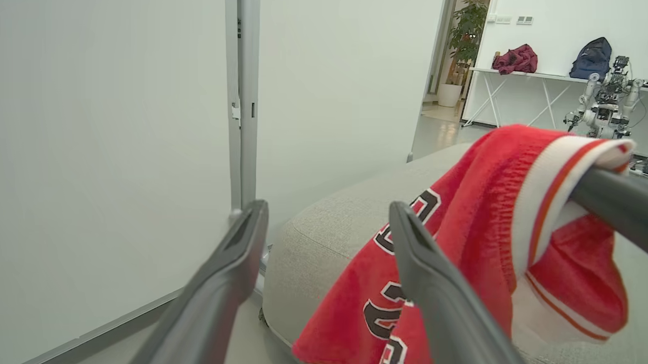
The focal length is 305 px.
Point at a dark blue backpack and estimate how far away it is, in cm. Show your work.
Position in the image: (593, 58)
Edges: (588, 78), (593, 39)
Size in the image = √((593 − 588)² + (78 − 39)²) = 39 px
Actual size ≈ 37.2 cm
Depth = focal length × actual size ÷ size in the image = 305 × 37.2 ÷ 39 = 290.9 cm
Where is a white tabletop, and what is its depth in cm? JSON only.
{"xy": [547, 76], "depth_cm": 312.6}
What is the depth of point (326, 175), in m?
1.043
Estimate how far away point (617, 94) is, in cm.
232.1
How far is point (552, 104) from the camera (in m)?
3.223
